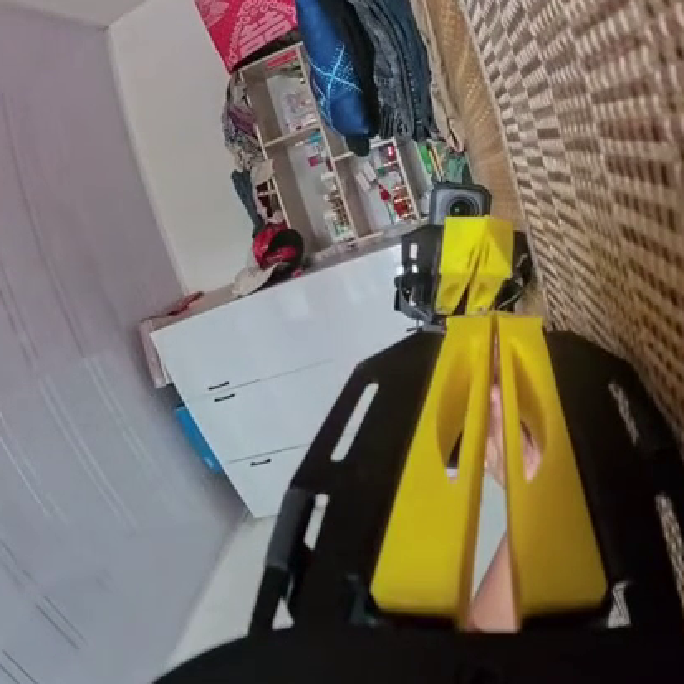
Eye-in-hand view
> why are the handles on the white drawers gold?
they're black, not gold
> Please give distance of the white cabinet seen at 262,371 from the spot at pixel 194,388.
roughly 0.50m
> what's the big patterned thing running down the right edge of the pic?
It's a woven, wicker-like surface in tan and brown.
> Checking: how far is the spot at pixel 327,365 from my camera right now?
roughly 2.55m
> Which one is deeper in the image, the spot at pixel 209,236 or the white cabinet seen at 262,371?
the spot at pixel 209,236
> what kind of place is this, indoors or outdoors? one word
indoors
